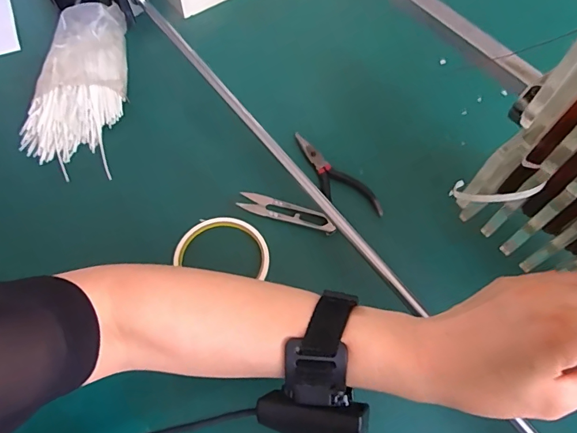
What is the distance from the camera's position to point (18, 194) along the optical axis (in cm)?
44.8

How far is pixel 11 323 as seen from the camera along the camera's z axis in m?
0.219

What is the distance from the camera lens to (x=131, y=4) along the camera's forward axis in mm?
531

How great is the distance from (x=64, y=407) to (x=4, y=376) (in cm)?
13.3

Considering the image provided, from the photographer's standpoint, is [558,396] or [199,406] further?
[199,406]

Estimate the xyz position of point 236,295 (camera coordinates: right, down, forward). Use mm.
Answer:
(-33, 49, 265)

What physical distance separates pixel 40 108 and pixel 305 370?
0.418 meters

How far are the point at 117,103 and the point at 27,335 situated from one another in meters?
0.322

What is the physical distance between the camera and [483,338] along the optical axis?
0.731 ft

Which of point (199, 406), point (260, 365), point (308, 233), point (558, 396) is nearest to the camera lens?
point (558, 396)

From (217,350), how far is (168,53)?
0.437 meters

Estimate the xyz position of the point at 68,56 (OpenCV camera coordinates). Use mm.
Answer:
(-252, -183, 478)

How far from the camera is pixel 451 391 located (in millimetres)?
226

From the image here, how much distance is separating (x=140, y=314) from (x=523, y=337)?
209mm

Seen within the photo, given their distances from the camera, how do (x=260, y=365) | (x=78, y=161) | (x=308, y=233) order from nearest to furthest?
1. (x=260, y=365)
2. (x=308, y=233)
3. (x=78, y=161)

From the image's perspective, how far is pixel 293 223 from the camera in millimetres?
422

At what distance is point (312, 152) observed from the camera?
1.507 feet

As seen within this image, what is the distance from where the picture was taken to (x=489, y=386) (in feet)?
0.711

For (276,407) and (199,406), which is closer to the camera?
(276,407)

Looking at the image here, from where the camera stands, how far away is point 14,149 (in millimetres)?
459

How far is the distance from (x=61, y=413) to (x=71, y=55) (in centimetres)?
37.7

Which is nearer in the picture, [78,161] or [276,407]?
[276,407]

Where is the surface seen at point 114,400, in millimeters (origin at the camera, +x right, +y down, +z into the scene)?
(-135, 143, 328)
